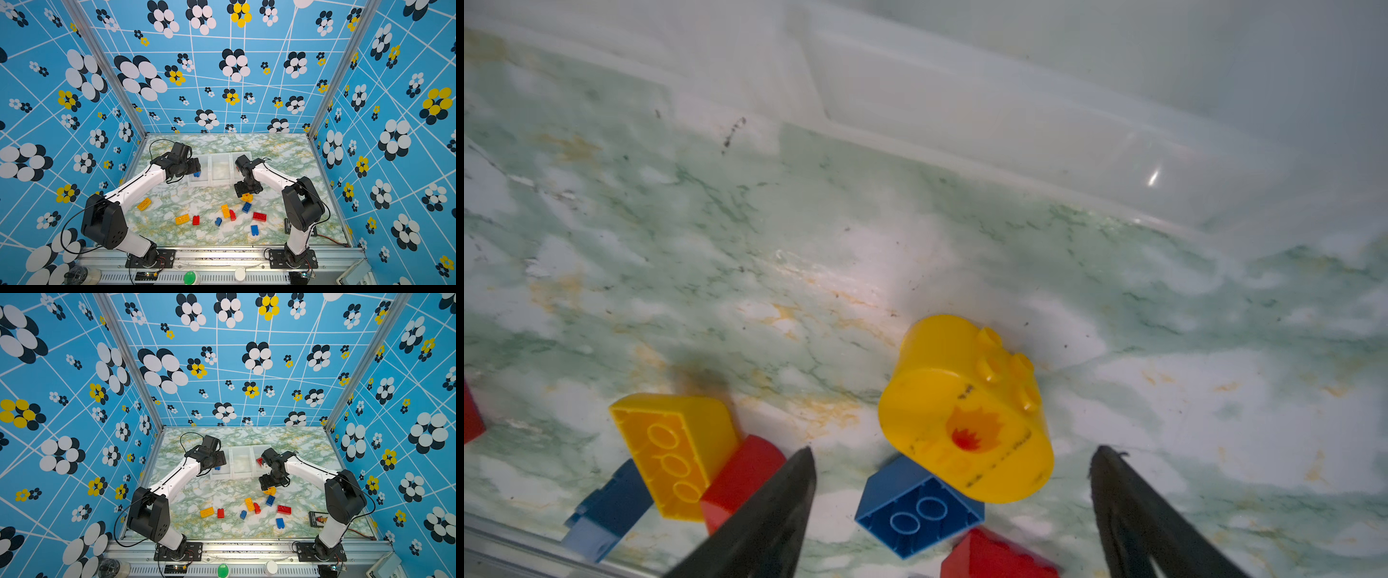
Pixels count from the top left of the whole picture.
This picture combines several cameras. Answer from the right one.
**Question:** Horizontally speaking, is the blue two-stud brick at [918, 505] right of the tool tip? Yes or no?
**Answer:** No.

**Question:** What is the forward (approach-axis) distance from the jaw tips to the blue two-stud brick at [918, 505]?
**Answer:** 20 mm in the pointing direction.

